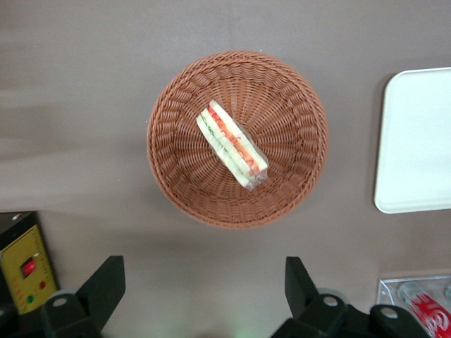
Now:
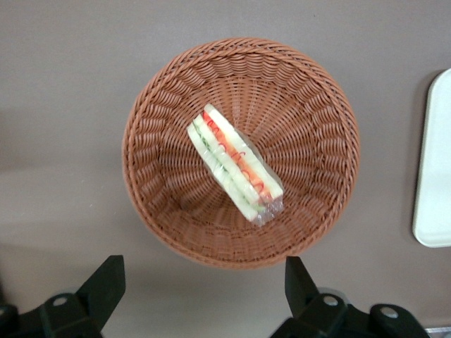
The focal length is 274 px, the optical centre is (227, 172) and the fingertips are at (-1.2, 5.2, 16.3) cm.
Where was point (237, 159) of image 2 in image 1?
[234, 142]
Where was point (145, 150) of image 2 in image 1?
[164, 135]
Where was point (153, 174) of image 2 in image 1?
[169, 155]
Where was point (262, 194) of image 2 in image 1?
[252, 167]
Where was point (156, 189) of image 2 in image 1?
[172, 166]
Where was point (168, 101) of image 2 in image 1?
[181, 98]
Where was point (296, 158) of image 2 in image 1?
[281, 142]
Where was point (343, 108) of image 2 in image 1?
[315, 104]
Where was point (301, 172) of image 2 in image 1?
[285, 154]
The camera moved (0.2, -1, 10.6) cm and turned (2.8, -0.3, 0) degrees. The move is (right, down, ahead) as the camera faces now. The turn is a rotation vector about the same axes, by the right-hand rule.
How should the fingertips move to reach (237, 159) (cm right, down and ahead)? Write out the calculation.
Match in image 1: (234, 142)
Lens distortion: small
With the camera's turn undone = (234, 142) rotated by (-2.8, 0.3, 0) degrees = (235, 155)
Shift in y = 155 - 159 = -4 px, too small to triangulate
Estimated depth ≈ 29.2 cm
Right of the camera = (x - centre x) × depth / focal length = (237 - 227) × 29.2 / 274 = 1.1 cm
Down from the camera = (y - centre y) × depth / focal length = (159 - 172) × 29.2 / 274 = -1.4 cm
Offset = (right, down, depth) - fingertips = (1.1, -1.4, 29.2) - (-1.2, 5.2, 16.3) = (2.3, -6.6, 12.9) cm
Between the fingers? no
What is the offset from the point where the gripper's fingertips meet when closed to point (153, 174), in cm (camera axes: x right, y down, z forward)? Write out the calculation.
Match in image 1: (169, 155)
Lens distortion: small
With the camera's turn undone = (169, 155) rotated by (-2.8, 0.3, 0) degrees = (171, 168)
Shift in x = 171 - 153 = 18 px
Pixels from centre = 171 - 227 = -56 px
Depth = (focal length × move right - pixels from centre × move ahead) / shift = (274 × 0.2 - (-56) × 10.6) / 18 = (54.8 - (-593.6)) / 18 = 648.4 / 18 = 36.0 cm
Right of the camera = (x - centre x) × depth / focal length = (153 - 227) × 36.0 / 274 = -9.7 cm
Down from the camera = (y - centre y) × depth / focal length = (174 - 172) × 36.0 / 274 = 0.3 cm
Offset = (right, down, depth) - fingertips = (-9.7, 0.3, 36.0) - (-1.2, 5.2, 16.3) = (-8.5, -4.9, 19.7) cm
Between the fingers? no
